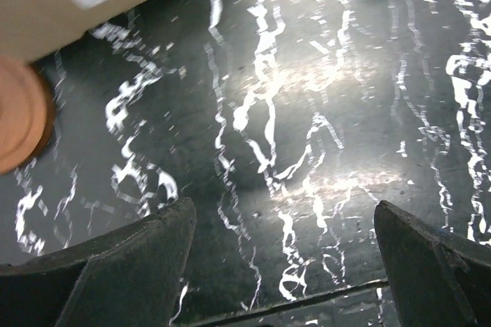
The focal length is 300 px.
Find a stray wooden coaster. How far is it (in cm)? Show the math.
Pixel: (26, 104)
Opposite edges: (26, 64), (26, 161)
Size in the image = 161 - 64 = 97 px
Actual size: about 7.7 cm
Distance = focal length * actual size / size in the image = 300 * 7.7 / 97 = 23.8 cm
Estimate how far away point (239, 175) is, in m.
0.279
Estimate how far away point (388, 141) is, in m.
0.295
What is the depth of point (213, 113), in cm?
26.9
